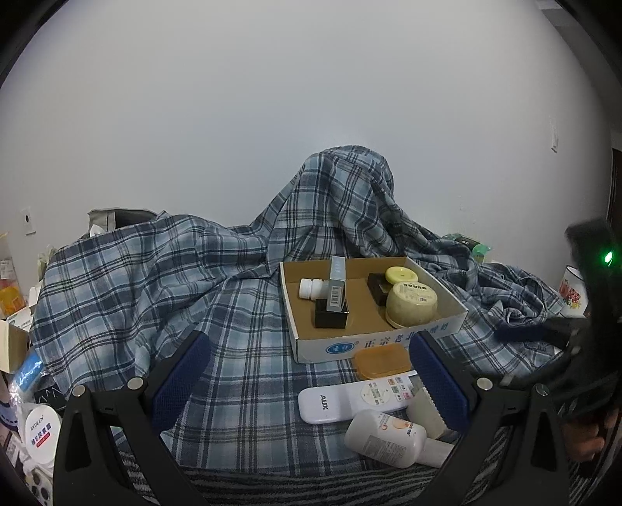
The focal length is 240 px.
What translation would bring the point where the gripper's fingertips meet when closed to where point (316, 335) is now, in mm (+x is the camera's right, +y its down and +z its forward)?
(7, 57, 162)

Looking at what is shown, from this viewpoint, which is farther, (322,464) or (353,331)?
(353,331)

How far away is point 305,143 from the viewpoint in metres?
0.464

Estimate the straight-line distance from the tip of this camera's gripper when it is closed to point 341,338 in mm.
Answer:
118

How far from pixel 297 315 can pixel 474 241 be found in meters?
0.502

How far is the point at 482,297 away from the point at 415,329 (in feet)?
0.750

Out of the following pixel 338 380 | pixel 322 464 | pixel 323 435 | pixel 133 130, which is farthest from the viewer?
pixel 133 130

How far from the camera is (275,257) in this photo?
376mm

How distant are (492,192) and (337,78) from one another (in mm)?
611

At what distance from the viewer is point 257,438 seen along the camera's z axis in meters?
0.162

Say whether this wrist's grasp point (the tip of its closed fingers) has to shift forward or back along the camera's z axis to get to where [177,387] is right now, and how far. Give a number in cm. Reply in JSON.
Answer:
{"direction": "back", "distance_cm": 6.1}

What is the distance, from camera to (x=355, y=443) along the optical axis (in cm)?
14.1

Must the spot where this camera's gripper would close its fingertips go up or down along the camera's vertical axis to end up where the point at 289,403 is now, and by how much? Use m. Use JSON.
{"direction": "down", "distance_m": 0.100}

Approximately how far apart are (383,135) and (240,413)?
1.905 ft

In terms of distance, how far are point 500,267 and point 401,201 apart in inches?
11.96

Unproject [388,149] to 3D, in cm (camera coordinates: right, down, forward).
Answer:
(18.4, -26.8, 50.0)

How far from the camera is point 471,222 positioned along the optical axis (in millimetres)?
639

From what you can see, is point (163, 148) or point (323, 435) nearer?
point (323, 435)

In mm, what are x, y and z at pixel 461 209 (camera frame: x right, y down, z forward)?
(456, -160, 611)

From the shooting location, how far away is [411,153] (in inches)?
20.21

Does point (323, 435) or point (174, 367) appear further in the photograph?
point (323, 435)

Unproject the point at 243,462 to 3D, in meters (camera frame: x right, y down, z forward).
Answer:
(-0.055, 0.162, 0.138)

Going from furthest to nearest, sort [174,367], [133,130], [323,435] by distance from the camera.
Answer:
[133,130] > [323,435] > [174,367]

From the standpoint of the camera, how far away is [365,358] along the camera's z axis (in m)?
0.238

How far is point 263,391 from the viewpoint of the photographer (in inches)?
8.31

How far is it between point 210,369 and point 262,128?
1.459ft

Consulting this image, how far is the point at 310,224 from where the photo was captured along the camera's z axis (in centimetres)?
37.5
